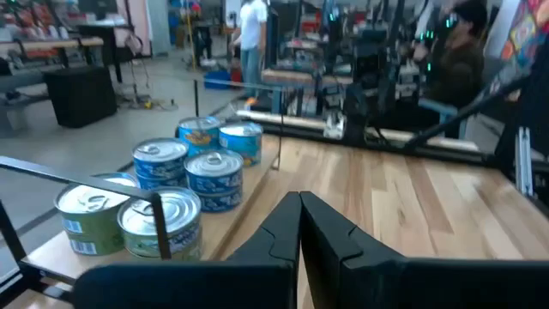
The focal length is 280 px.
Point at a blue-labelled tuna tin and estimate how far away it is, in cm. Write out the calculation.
Position in the image: (214, 167)
Edges: (187, 176), (241, 168)
Span in the image = √((241 - 187)² + (176 - 168)²) = 55 px
True span ≈ 7.5 cm
Depth = focal length × true span / span in the image = 280 × 7.5 / 55 = 38.2 cm
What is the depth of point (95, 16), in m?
3.547
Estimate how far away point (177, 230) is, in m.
0.280
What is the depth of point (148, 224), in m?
0.284
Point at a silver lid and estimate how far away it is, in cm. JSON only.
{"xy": [180, 198], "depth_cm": 32.4}
